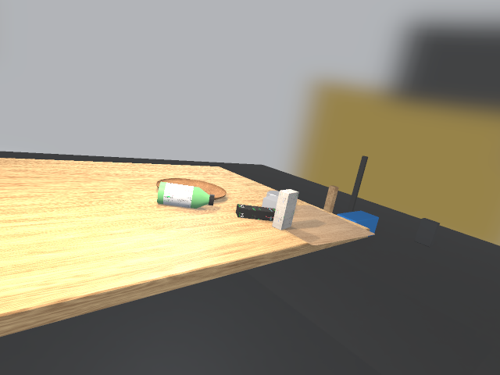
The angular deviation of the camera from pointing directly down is 77°.
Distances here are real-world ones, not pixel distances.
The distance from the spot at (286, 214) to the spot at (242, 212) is 118 mm.
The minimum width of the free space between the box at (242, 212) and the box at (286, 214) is 8 mm.
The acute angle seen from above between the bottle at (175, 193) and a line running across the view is 7°.
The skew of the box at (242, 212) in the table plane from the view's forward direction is 76°.
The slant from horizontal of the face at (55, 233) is 0°.
